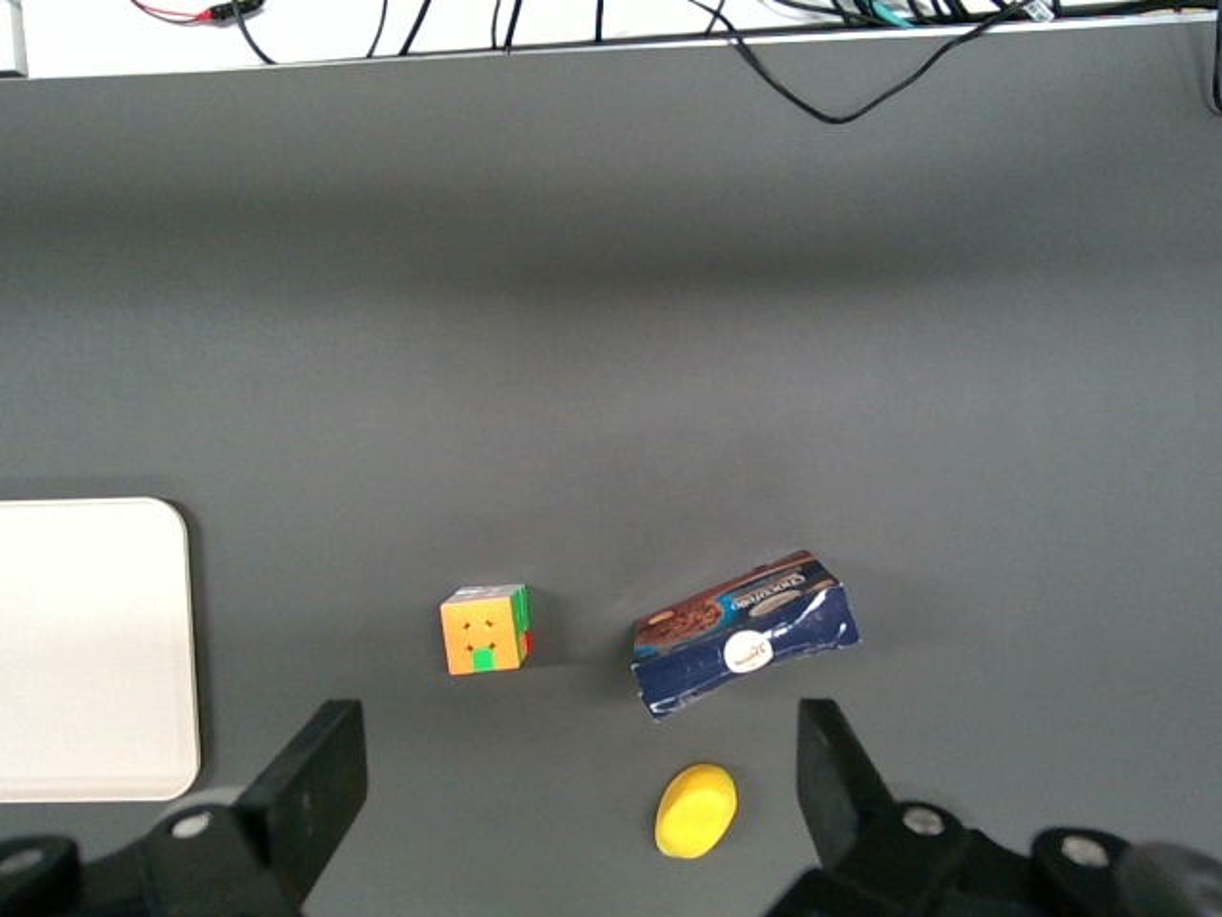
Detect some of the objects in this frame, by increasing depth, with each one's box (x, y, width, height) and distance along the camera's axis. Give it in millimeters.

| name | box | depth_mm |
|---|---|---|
| blue cookie box | [632, 583, 227, 137] | 523 |
| rubik's cube | [441, 585, 90, 89] | 569 |
| yellow lemon | [655, 764, 82, 96] | 606 |

